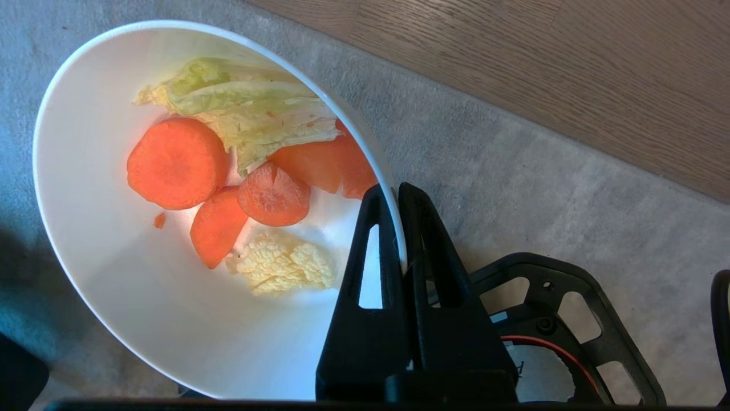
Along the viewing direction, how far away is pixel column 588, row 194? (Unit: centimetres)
69.2

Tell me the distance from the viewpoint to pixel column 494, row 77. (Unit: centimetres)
61.9

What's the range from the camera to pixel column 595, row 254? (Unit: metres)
0.741

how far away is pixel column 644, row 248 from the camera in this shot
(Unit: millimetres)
731

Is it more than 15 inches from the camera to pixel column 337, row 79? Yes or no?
yes

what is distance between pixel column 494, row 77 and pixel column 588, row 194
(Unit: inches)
11.5

